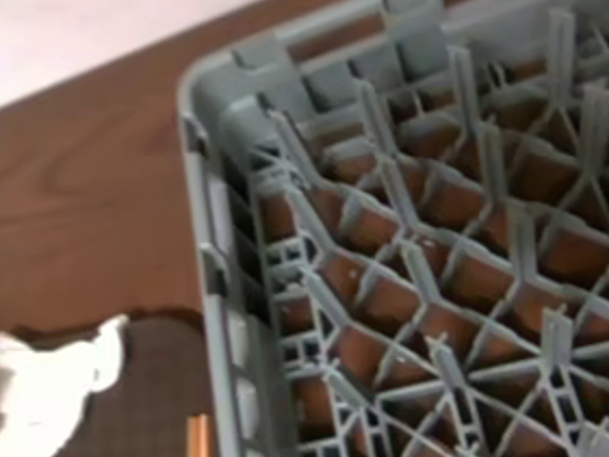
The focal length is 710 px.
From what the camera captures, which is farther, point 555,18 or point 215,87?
point 215,87

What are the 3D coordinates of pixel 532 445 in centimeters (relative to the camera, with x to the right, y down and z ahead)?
(11.6, 11.3, 38.1)

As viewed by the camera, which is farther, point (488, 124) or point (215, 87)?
point (215, 87)

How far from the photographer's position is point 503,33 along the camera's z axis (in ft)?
1.533

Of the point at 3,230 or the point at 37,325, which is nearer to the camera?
the point at 37,325

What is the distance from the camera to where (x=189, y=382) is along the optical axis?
0.464 meters

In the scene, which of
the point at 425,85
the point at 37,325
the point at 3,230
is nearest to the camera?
the point at 425,85

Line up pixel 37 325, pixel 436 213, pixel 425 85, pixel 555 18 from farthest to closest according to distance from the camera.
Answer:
pixel 37 325, pixel 425 85, pixel 436 213, pixel 555 18

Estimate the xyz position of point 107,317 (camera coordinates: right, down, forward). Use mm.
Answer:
(-147, 66, 507)

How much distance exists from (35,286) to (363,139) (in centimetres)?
27.9

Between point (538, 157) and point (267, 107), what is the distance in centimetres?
17.4

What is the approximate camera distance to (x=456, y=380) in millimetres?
400

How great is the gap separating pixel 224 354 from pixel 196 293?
5.59 inches

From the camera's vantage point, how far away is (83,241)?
54.7 centimetres

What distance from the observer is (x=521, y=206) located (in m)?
0.434

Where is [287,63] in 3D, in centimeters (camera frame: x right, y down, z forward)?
(-1.3, -10.5, 46.2)

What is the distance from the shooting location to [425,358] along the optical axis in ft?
1.361

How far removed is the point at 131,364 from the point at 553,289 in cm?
27.4

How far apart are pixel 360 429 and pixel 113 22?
391mm

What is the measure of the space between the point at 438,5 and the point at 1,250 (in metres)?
0.388

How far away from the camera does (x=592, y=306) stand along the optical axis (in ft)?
1.306

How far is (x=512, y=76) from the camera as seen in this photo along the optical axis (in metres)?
0.483

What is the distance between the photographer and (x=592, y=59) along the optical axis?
1.511ft
